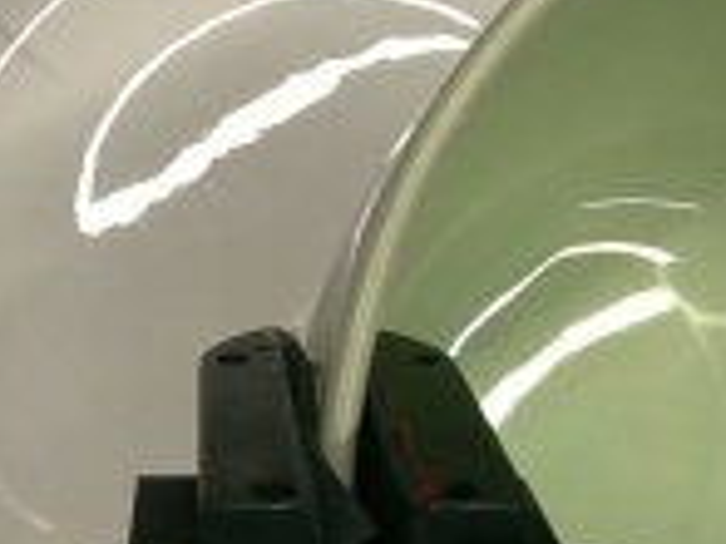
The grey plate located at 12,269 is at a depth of sixteen centimetres.
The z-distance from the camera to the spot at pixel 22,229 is sixteen centimetres.
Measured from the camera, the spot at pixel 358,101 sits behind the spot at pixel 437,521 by eleven centimetres.
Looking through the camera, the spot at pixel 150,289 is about seventeen centimetres away.
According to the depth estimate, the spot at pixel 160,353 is seventeen centimetres from the camera.
